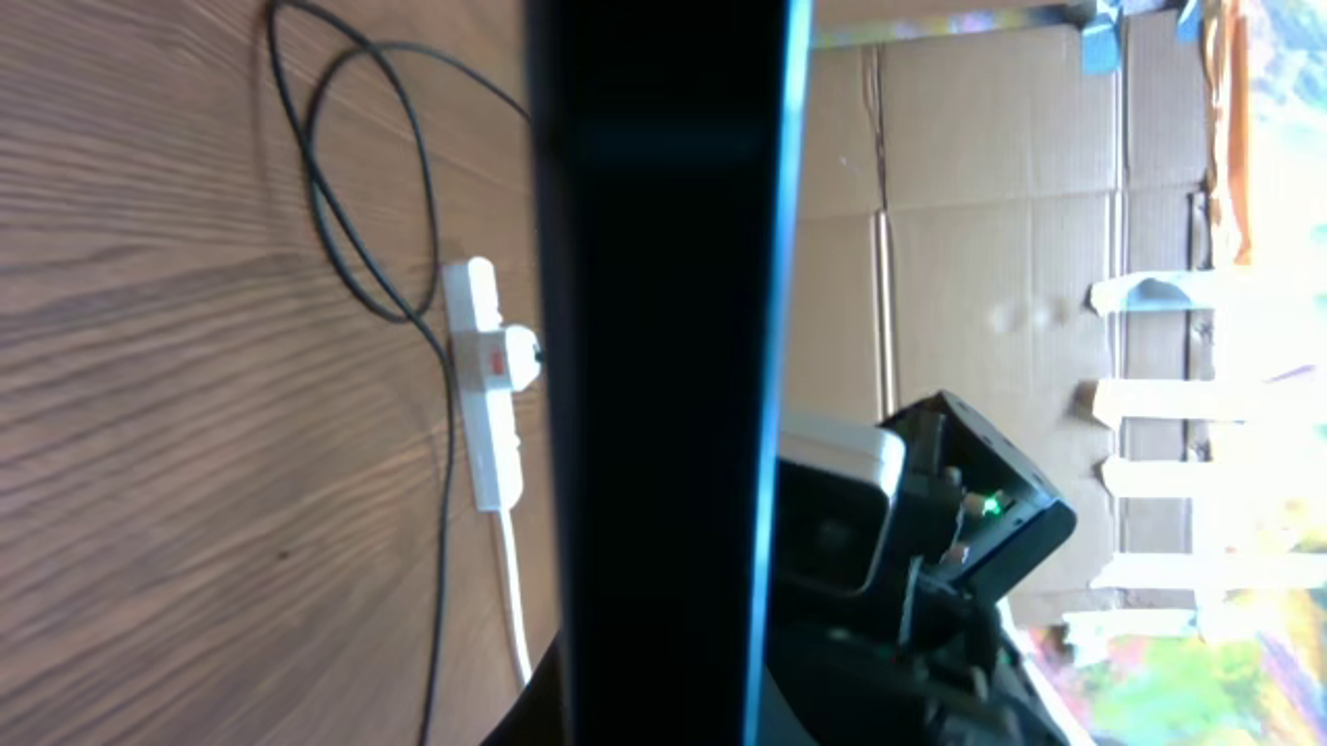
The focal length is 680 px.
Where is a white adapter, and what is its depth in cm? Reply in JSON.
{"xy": [494, 351], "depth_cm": 51.8}
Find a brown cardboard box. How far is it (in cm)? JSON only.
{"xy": [1039, 158], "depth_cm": 85.5}
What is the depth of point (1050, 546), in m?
0.256
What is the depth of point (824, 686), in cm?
18.3
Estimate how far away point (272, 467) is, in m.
0.309
